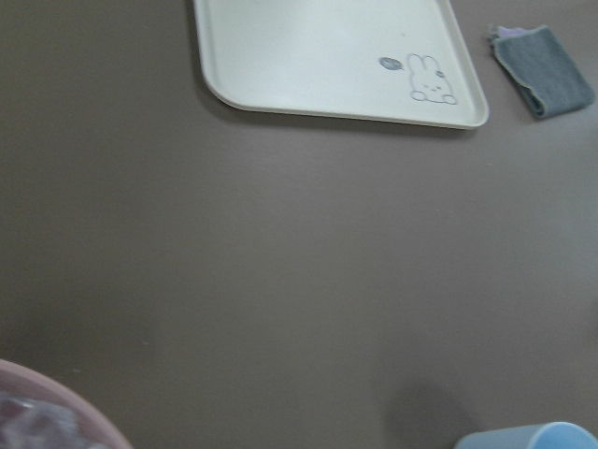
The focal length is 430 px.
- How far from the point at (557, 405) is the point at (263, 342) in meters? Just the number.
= 0.268
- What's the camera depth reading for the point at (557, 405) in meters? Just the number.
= 0.375
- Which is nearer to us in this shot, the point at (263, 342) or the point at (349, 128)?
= point at (263, 342)
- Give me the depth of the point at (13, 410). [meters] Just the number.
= 0.198
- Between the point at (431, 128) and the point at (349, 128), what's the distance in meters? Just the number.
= 0.096
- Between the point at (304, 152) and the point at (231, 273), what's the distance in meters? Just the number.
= 0.130
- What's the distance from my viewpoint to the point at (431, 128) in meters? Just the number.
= 0.447
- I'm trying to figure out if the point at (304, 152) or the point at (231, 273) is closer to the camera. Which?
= point at (231, 273)
